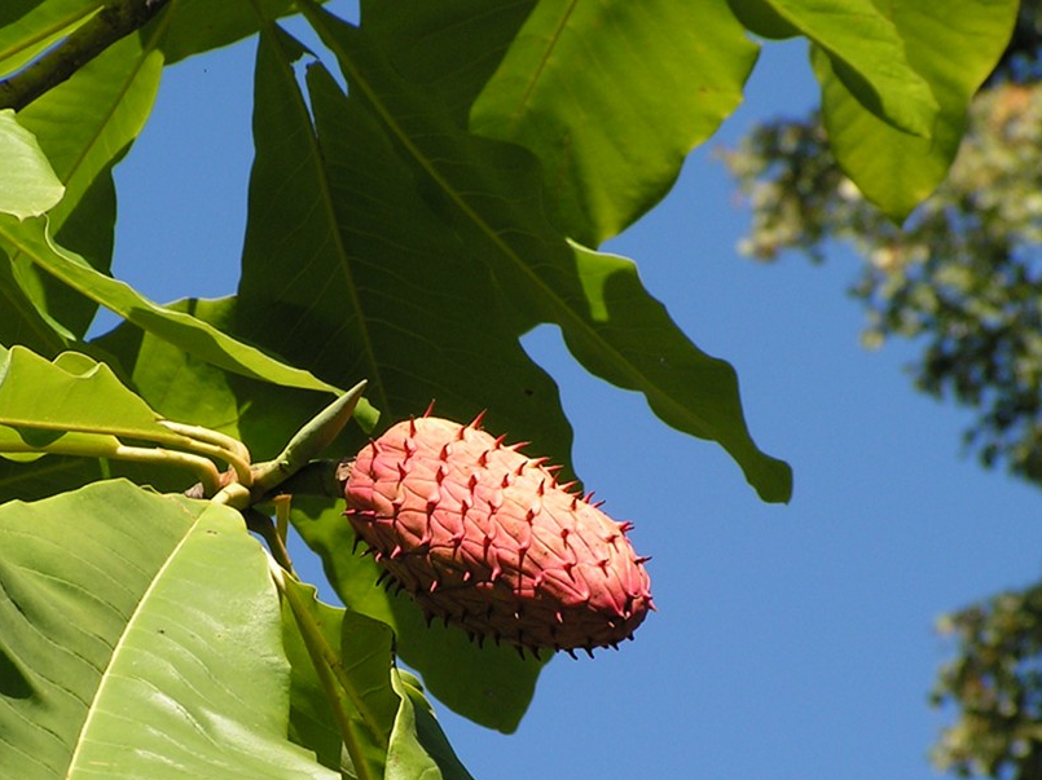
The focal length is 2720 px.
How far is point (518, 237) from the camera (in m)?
1.035
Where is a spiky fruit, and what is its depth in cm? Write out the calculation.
Pixel: (495, 541)
Edges: (355, 459), (641, 621)
Span in pixels = sqrt((641 - 355)^2 + (621 - 459)^2) = 329 px
Physical span: about 10.2 cm
Distance from the camera = focal length * physical span / span in pixels = 2720 * 10.2 / 329 = 84.3 cm
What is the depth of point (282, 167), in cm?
107.9
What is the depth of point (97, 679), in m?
0.764
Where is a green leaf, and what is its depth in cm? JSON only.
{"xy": [86, 775], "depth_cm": 72.9}
